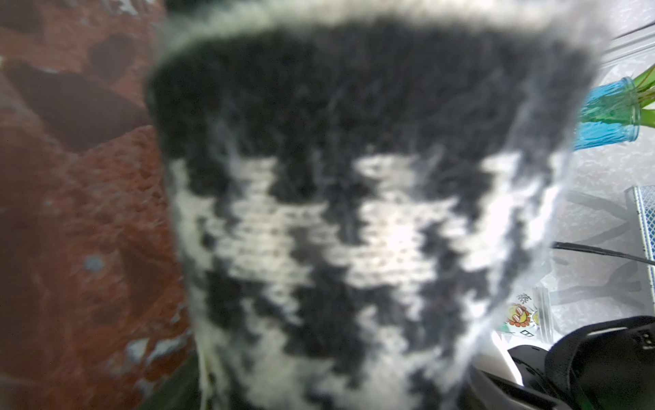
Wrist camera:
1. Guess how far the surface at [140, 328] is from the lens. Give it in mm. Answer in JSON.
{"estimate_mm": 78}
2. In this picture, how far from the camera is the surface at [153, 310]? Give it in mm. Answer in JSON.
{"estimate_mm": 81}
3. How much distance separates the camera from the surface at [76, 202]? Give it in mm. Answer in JSON.
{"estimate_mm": 71}
4. Please identify which of the surface at [144, 182] and the surface at [560, 349] is nearest the camera. Answer in JSON.
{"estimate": "surface at [144, 182]"}
5. Tell me the distance from the viewpoint to the surface at [182, 290]. Give it in mm. Answer in JSON.
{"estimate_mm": 88}
